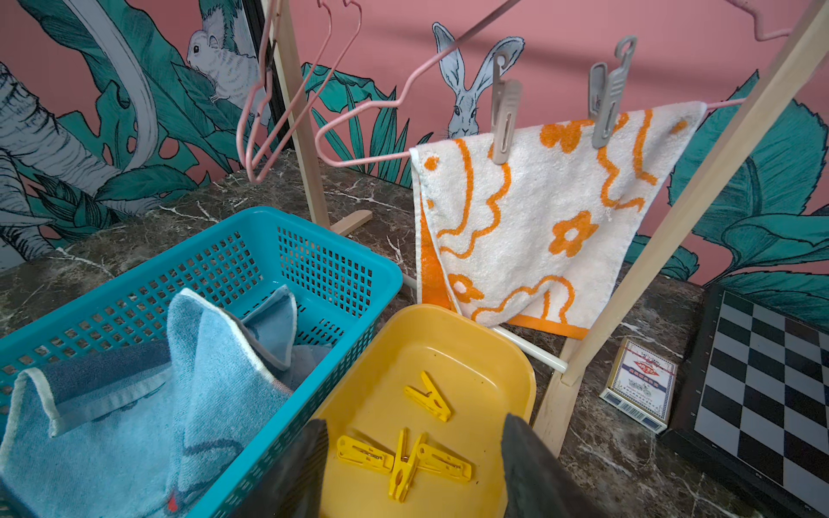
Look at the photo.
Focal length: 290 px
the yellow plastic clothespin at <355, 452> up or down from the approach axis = down
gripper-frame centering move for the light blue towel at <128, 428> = 27.0 cm left; 16.3 cm down
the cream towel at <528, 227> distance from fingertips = 21.8 cm
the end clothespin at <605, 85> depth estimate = 20.9 cm
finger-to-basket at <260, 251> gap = 40.2 cm
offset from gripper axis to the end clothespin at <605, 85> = 13.9 cm right; 10.4 cm up
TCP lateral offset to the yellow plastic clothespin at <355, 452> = 5.3 cm left
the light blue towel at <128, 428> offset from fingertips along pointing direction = 11.7 cm
